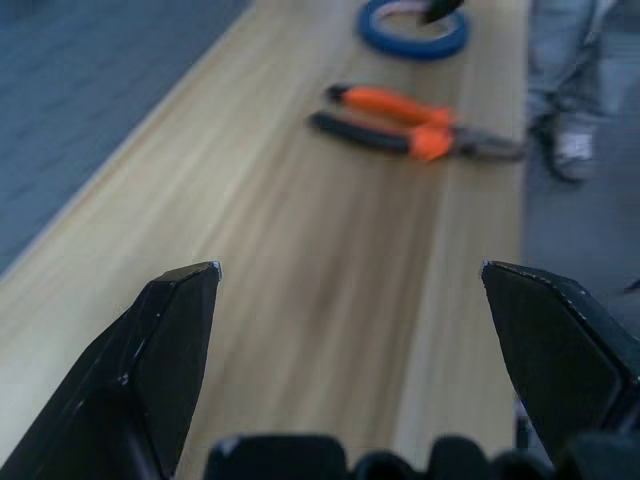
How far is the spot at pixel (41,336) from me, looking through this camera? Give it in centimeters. 21.2 cm.
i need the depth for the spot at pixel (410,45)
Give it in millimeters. 364 mm.
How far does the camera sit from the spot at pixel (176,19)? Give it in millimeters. 336 mm.
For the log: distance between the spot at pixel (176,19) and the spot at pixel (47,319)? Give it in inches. 10.4 in.
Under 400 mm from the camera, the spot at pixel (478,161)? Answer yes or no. Yes.
